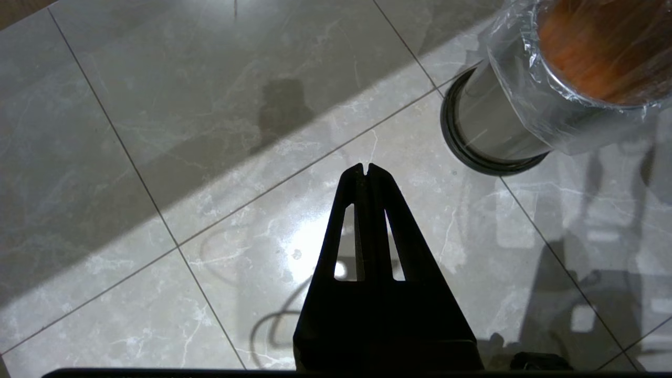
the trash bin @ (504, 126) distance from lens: 53.6 centimeters
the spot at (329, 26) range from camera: 73.2 centimeters
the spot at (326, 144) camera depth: 69.1 centimeters
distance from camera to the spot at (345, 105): 70.4 centimeters
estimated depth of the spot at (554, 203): 66.7 centimeters
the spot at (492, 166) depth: 66.6 centimeters
